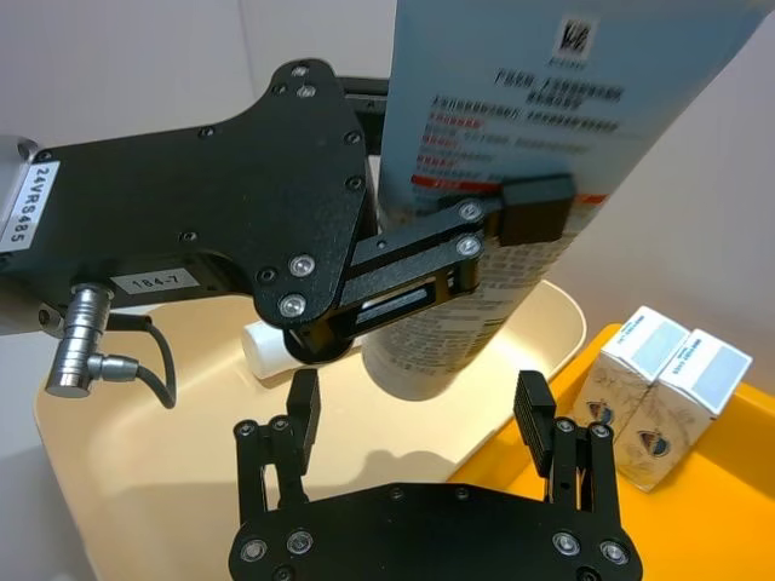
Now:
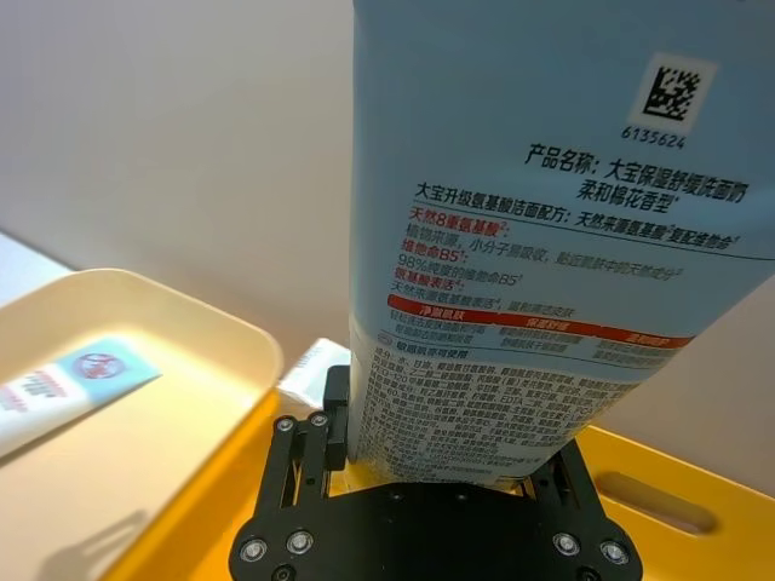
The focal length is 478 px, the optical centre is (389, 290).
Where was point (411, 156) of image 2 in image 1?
moved
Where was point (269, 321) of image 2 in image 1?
[566, 284]
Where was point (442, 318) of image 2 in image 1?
moved
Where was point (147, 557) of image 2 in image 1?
hidden
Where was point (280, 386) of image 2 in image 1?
[608, 352]
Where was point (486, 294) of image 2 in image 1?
moved
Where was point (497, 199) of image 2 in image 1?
moved
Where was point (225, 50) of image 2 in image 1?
out of view
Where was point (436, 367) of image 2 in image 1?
moved
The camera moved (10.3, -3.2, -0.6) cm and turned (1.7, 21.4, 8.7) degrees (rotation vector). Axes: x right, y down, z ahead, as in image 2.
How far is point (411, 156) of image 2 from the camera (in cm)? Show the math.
In image 1: it moved, so can't triangulate
Depth: about 5.9 cm
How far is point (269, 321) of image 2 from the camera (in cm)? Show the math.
In image 1: (566, 284)
Lens distortion: small
With the camera's turn undone = (566, 284) rotated by (-1.7, -21.4, -8.7) degrees = (379, 286)
Parallax in x = 379 - 269 = 110 px
Pixels from centre = 379 - 389 = -10 px
Depth = (focal length * move right - pixels from centre * move ahead) / parallax = (478 * 10.3 - (-10) * (-0.6)) / 110 = (4923.4 - 6) / 110 = 4917.4 / 110 = 44.7 cm
